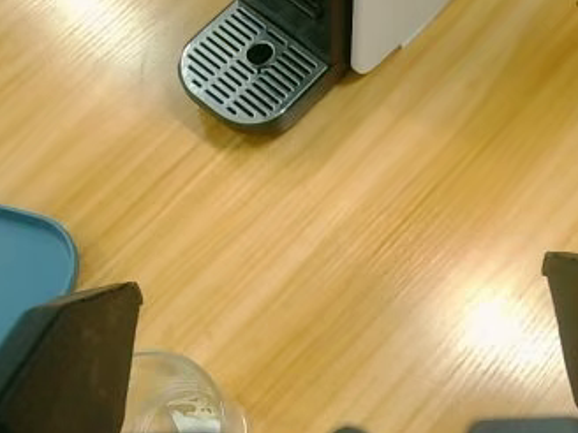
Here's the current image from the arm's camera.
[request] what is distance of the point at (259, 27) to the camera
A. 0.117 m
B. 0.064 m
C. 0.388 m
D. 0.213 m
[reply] C.
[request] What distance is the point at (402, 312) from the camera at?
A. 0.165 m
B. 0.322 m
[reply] B.
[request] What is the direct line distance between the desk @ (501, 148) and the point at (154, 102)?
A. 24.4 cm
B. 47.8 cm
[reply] A.
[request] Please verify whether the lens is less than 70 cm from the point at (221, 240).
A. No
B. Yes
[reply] B.
